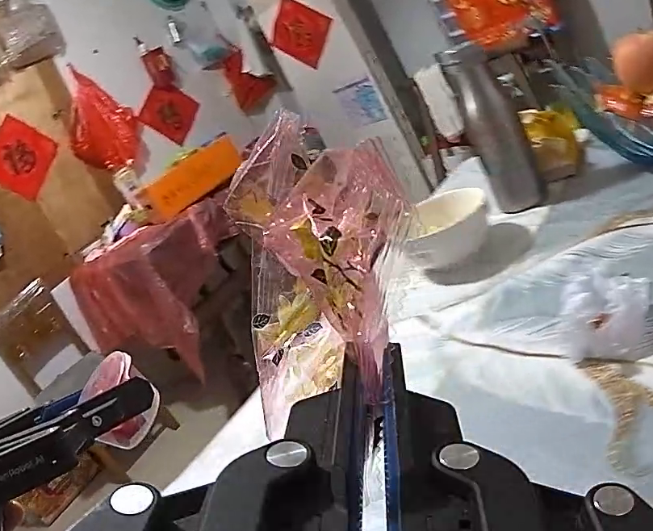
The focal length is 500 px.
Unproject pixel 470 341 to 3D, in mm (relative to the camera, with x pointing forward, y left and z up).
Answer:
(403, -119, -65)

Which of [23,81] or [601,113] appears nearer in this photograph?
[601,113]

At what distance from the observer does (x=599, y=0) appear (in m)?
1.88

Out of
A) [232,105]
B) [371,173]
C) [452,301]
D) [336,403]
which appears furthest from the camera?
[232,105]

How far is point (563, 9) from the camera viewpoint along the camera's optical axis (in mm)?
1921

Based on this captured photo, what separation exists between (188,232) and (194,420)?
2.843 feet

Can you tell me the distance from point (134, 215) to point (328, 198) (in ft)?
6.83

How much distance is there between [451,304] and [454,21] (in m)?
2.17

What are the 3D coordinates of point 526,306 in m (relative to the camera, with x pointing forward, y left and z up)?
(0.401, -0.170, -0.037)

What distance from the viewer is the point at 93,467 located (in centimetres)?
198.1

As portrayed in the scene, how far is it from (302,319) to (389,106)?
256.4 cm

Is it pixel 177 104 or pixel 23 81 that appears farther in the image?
pixel 177 104

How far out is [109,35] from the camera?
244.9cm

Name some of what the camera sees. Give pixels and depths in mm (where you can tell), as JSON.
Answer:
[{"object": "thin pink floral film bag", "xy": [319, 241]}, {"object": "crumpled white tissue", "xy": [605, 310], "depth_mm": 297}]

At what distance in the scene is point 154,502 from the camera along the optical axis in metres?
0.07

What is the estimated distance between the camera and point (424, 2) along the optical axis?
234.9 centimetres

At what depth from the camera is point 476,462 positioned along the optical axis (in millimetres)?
76

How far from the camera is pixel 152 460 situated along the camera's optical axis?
1.89 metres
